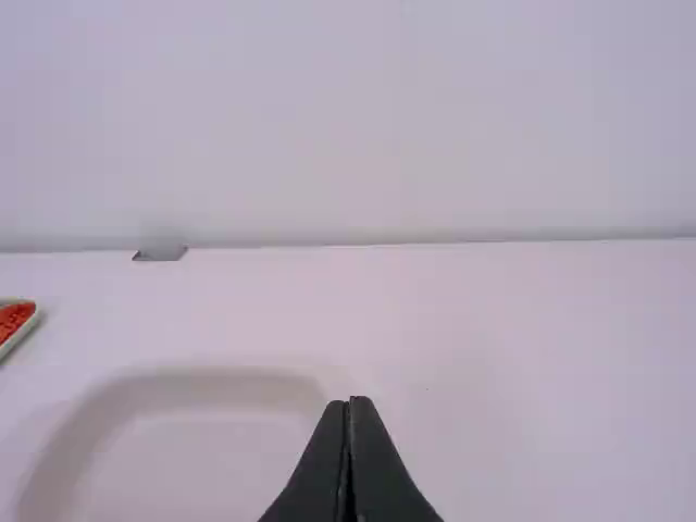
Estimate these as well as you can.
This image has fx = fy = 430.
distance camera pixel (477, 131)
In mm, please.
I'd say 539 mm.
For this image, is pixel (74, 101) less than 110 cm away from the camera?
Yes.
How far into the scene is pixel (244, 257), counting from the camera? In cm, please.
Close to 55.3 cm.
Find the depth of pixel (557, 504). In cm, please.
27.0 cm or so.
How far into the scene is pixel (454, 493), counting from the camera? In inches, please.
Roughly 10.9 in.
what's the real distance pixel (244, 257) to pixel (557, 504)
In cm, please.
They're about 42.4 cm apart.
